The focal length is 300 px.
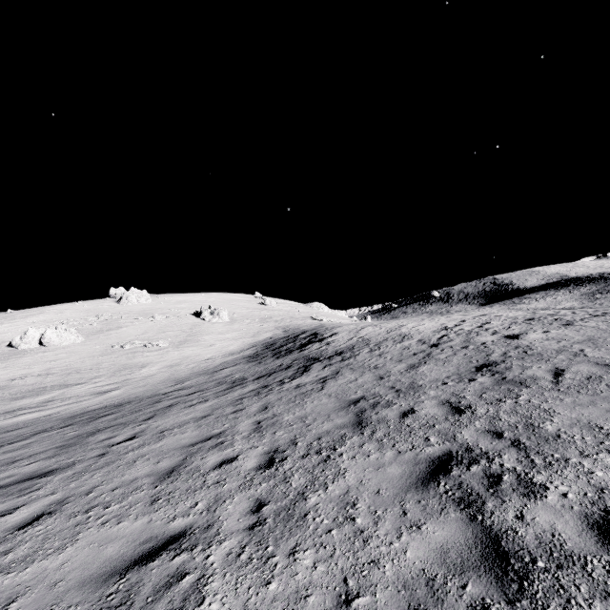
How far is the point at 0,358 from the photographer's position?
34594 millimetres

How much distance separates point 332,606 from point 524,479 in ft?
9.50

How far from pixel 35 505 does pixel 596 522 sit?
28.6 feet

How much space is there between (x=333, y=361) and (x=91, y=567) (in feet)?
42.1

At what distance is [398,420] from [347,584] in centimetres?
406

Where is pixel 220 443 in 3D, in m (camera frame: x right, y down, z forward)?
(-2.07, 3.40, 7.48)

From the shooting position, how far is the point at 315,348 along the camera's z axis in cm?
2308

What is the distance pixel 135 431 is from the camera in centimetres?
1006

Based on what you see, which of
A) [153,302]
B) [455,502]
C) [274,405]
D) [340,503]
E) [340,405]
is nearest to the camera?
[455,502]

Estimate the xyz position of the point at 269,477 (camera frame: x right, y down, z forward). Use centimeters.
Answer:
(-63, 305, 540)

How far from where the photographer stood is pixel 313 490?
15.4ft

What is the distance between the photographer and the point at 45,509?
561 centimetres

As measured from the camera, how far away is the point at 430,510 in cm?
375

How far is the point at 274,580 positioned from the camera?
3.18 meters

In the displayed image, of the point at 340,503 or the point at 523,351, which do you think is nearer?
the point at 340,503

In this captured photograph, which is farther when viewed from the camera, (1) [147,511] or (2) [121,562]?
(1) [147,511]

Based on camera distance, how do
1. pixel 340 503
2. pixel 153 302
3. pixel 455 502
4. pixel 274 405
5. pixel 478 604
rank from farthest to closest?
pixel 153 302 → pixel 274 405 → pixel 340 503 → pixel 455 502 → pixel 478 604

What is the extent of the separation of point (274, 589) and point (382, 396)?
6.16 meters

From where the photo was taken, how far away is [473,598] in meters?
2.60

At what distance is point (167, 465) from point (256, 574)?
4236 millimetres

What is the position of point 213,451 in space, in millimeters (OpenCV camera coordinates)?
(-2130, 3388, 7062)

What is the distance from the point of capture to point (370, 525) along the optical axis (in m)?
3.69

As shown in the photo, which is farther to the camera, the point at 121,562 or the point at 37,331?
the point at 37,331
